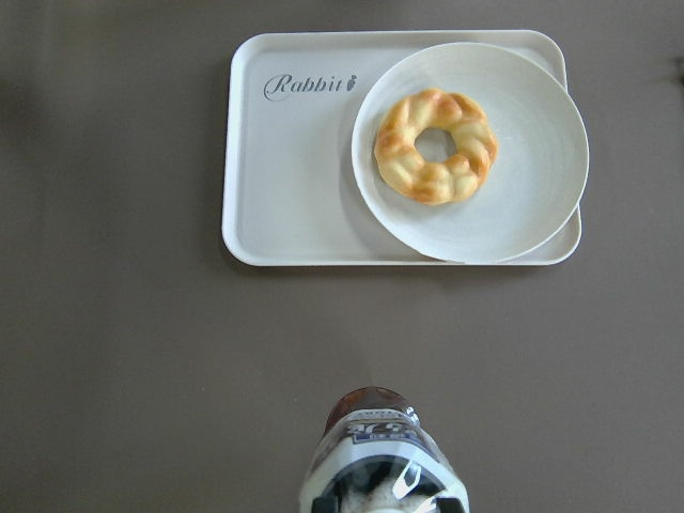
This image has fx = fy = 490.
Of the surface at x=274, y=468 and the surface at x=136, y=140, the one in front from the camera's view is the surface at x=274, y=468.
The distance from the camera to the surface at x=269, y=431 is 401 millimeters.
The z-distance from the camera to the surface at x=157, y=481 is 395 millimeters.
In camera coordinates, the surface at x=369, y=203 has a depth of 416 millimeters.
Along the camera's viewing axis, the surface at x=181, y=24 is 482 millimeters out.
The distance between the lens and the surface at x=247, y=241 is 434 millimeters.
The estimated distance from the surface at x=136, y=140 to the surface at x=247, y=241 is 145 millimeters.
